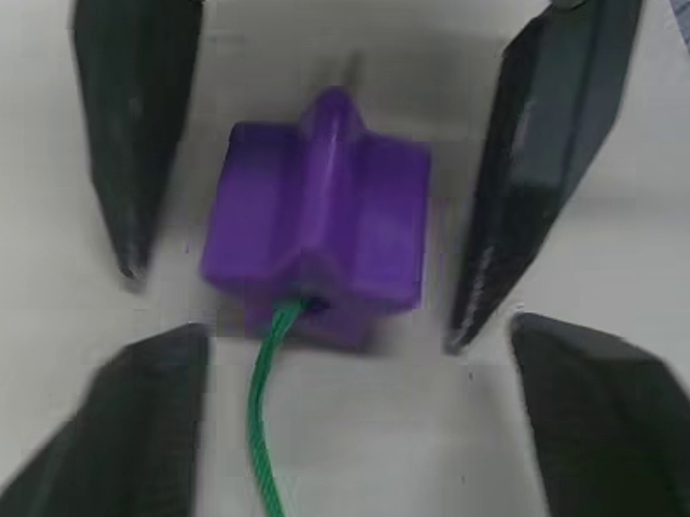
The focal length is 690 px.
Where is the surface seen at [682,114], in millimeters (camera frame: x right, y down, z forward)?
(72, -31, 153)

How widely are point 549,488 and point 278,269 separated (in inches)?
1.76

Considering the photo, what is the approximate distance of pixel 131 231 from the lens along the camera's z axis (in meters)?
0.111

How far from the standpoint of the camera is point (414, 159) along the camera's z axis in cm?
10.9

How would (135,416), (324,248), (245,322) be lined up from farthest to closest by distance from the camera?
(245,322)
(324,248)
(135,416)

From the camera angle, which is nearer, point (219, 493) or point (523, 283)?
point (219, 493)

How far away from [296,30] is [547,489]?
4.38 inches

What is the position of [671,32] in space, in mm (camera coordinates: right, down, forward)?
(77, -53, 168)

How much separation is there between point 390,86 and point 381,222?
5.4 centimetres

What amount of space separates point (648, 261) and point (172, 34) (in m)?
0.094

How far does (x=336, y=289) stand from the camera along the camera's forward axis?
0.098 metres

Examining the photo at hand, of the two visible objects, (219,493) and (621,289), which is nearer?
(219,493)

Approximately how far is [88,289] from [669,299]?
10.3cm

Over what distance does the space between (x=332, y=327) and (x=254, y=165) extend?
0.028 m

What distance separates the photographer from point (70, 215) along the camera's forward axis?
124 millimetres

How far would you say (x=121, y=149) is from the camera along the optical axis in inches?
4.13

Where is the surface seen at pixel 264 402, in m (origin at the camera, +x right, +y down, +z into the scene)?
(-0.013, 0.023, 0.109)

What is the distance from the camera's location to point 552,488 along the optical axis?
3.25 inches

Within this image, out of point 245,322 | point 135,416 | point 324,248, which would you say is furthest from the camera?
point 245,322

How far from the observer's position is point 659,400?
2.78 inches

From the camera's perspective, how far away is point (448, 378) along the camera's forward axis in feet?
0.372

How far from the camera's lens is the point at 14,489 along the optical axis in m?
0.065

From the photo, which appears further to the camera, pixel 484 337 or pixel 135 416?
pixel 484 337
